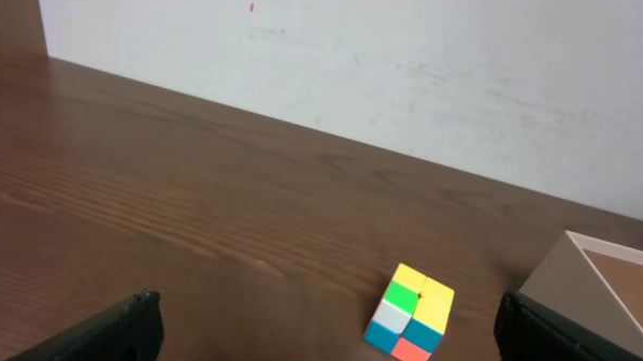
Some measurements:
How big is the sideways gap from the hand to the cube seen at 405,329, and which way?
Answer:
The left/right displacement of the cube seen at 405,329 relative to the tool tip is 6.2 cm to the right.
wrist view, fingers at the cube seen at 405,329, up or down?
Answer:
In the gripper's camera frame, the direction toward the cube seen at 405,329 is down.
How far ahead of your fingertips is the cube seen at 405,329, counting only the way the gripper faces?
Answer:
The approach depth from the fingertips to the cube seen at 405,329 is about 11.6 cm.
